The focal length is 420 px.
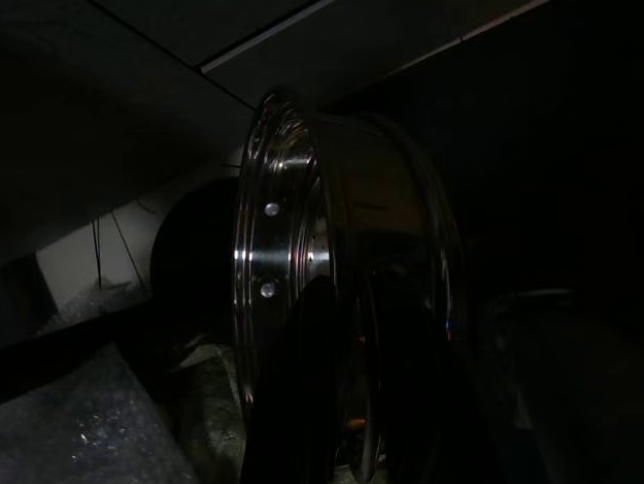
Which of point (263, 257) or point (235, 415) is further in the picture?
point (235, 415)

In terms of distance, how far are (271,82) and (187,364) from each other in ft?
0.971

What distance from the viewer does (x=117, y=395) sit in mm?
343

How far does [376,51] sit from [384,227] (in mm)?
409

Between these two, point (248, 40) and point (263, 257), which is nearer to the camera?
point (263, 257)

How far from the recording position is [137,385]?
357mm

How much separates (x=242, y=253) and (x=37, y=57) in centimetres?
16.9

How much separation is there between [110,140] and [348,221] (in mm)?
375

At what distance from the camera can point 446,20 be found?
18.08 inches

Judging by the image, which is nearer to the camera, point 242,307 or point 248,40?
point 242,307

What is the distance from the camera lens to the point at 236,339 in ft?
0.774

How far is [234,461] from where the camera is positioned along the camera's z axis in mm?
394

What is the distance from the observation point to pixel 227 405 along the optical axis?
39.8 centimetres

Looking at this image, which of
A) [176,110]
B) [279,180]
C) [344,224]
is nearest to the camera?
[344,224]

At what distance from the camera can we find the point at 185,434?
39.3 cm

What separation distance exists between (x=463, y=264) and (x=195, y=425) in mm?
365

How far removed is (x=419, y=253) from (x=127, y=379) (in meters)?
0.331

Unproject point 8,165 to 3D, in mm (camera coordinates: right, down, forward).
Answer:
(-269, -66, 351)

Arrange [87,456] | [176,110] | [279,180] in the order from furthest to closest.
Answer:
[176,110], [87,456], [279,180]

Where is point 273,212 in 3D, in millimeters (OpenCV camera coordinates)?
(-26, -17, 227)

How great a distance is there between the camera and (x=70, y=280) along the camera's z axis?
0.726 m

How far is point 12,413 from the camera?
0.305 m

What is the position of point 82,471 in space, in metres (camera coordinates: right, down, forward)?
(-0.182, 0.175, 0.313)
